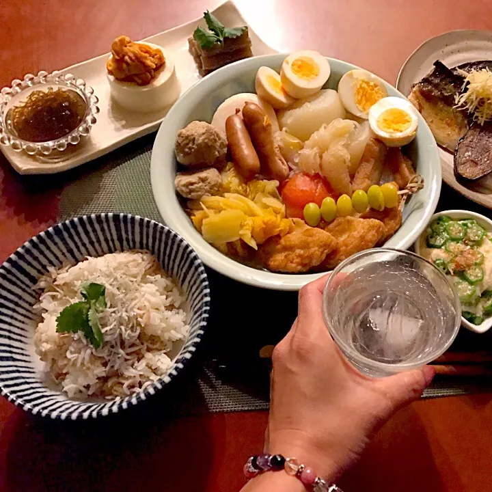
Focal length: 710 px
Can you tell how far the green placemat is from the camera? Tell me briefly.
It's about 52.1cm away.

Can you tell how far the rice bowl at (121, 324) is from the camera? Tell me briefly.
It's about 46.9cm away.

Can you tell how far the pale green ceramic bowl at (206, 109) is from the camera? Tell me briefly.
It's about 61.3cm away.

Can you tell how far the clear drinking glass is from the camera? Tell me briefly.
It's about 45.0cm away.

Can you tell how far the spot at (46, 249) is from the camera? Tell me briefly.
It's about 49.1cm away.

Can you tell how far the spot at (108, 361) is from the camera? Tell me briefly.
It's about 46.6cm away.

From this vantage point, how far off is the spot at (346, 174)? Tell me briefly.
It's roughly 59.4cm from the lens.

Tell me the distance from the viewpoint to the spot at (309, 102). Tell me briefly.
It's about 62.4cm away.

